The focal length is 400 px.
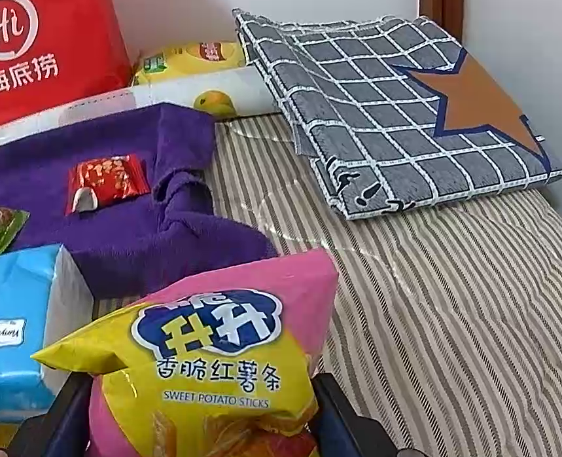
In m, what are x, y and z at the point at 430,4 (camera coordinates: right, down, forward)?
(0.245, -0.345, 0.526)

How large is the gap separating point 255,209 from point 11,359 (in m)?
0.202

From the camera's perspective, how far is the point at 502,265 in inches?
10.13

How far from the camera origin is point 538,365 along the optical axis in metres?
0.197

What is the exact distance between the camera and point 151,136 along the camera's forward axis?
1.189 ft

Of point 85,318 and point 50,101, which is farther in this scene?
point 50,101

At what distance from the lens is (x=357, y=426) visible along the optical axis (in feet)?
0.278

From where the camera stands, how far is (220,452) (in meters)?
0.083

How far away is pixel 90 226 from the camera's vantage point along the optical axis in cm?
27.8

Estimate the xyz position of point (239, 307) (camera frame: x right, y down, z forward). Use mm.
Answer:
(-11, 21, 104)

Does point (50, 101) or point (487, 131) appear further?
point (50, 101)

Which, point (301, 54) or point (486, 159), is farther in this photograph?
point (301, 54)

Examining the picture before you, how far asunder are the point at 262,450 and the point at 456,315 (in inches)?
7.00

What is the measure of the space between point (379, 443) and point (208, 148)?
0.302m

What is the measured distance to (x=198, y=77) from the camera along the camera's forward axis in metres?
0.399

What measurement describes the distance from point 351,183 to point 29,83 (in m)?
0.363

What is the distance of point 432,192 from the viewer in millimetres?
282
